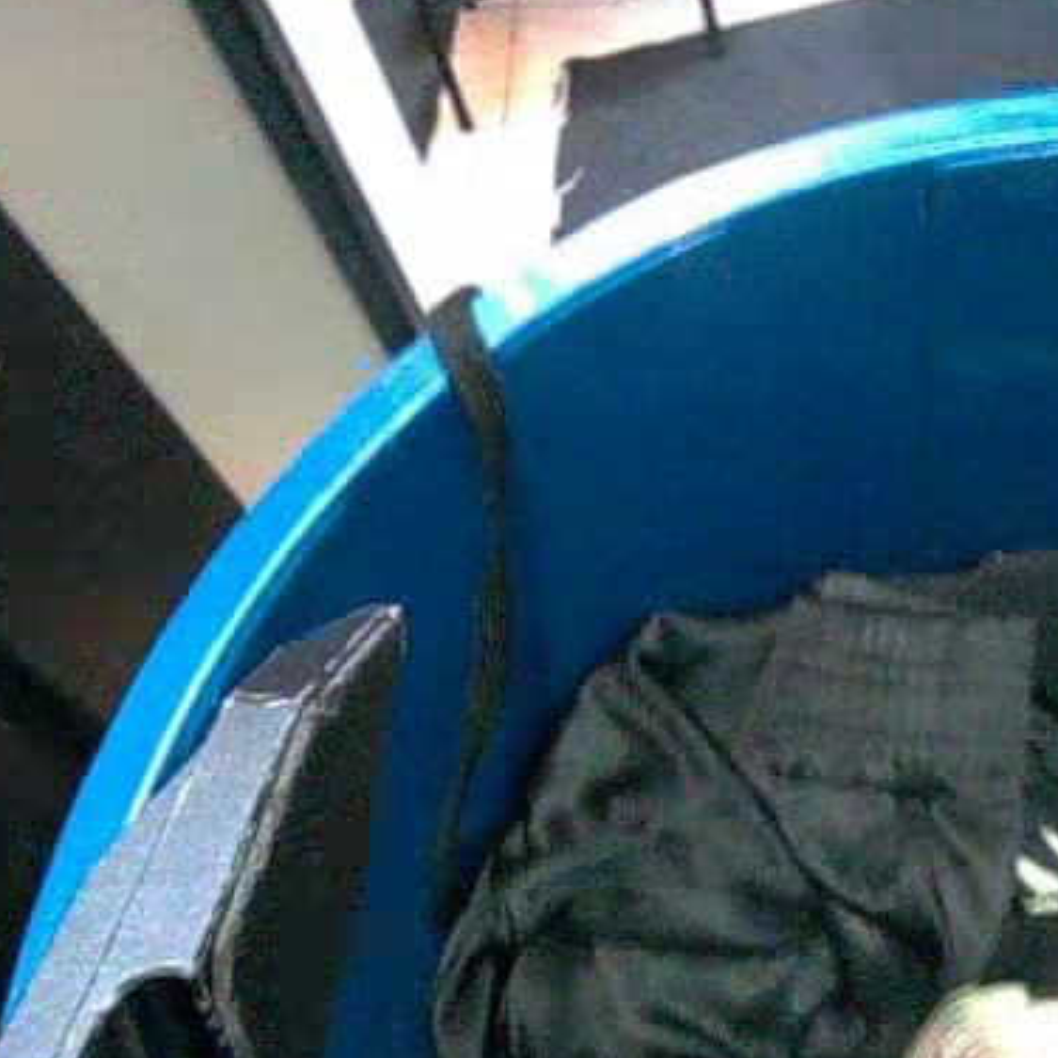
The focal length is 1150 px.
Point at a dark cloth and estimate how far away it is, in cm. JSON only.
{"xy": [754, 859], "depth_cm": 26.8}
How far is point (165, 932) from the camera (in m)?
0.069
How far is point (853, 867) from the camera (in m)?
0.265
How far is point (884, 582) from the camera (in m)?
0.295
